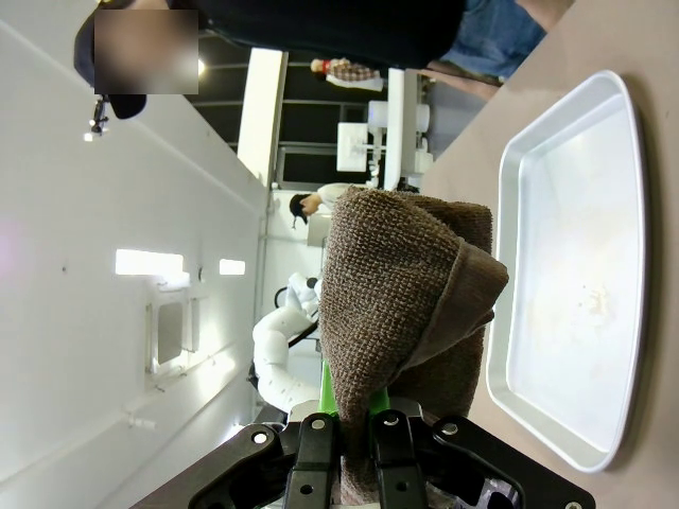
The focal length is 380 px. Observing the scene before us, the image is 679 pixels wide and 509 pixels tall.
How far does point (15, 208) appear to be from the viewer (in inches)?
55.16

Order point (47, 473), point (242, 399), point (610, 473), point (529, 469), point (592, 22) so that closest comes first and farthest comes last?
point (529, 469) → point (610, 473) → point (592, 22) → point (47, 473) → point (242, 399)

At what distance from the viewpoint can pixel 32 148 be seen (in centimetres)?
147.5

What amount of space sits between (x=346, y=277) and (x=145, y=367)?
3.097 meters

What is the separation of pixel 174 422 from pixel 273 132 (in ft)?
13.744

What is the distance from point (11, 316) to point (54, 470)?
90.9cm

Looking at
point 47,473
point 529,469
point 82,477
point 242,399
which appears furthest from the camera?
point 242,399

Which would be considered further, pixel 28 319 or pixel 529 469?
pixel 28 319

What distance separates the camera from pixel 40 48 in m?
1.360

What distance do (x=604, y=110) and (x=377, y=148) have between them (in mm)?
4947

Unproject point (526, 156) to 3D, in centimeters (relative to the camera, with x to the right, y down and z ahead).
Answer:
(25.6, -14.4, 47.7)

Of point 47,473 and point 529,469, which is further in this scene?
point 47,473

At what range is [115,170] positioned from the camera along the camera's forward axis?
7.421 feet

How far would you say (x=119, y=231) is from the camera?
236.9 centimetres

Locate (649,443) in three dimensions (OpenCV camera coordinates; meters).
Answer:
(0.240, 0.142, 0.205)

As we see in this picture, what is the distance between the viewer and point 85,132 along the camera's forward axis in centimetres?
189.8

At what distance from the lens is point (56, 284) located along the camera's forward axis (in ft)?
5.717

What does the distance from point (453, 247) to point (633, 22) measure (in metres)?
0.327

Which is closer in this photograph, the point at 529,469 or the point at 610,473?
the point at 529,469

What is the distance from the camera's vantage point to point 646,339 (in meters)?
0.236

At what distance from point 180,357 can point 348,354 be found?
3.621m

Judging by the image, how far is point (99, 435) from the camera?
1.996 m

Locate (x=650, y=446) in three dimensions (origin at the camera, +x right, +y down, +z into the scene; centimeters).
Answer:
(24.0, 14.4, 20.3)
